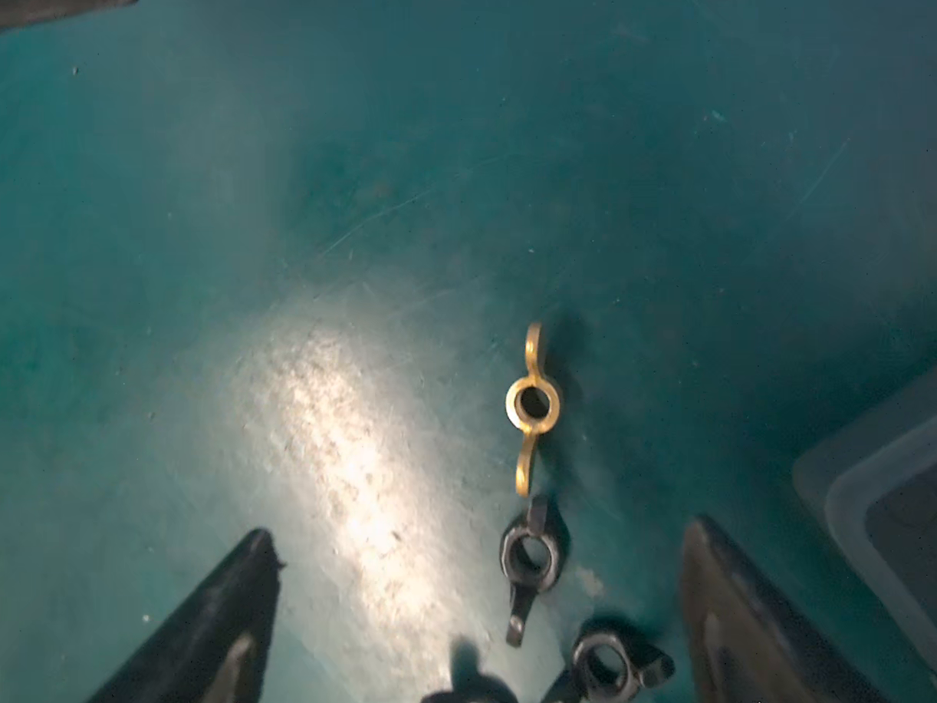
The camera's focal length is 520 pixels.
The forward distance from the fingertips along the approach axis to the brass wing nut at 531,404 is 3 in.
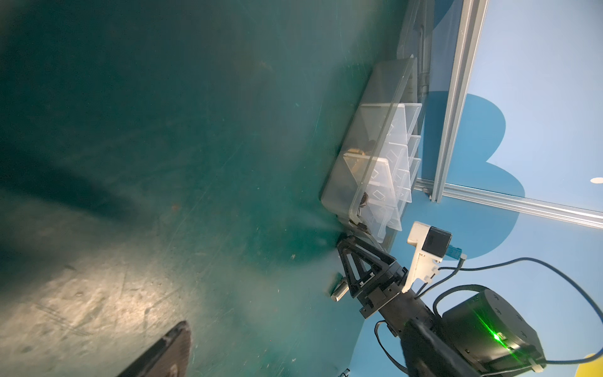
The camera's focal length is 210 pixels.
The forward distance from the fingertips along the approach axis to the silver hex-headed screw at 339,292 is 8 in.
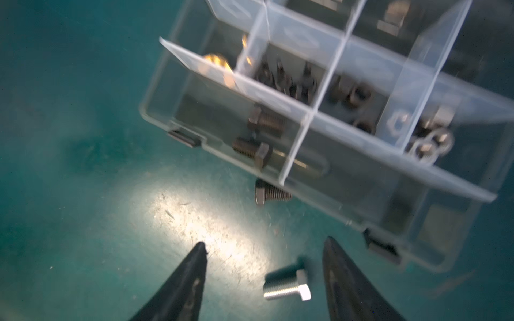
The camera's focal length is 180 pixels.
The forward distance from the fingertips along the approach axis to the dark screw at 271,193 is 4 in.
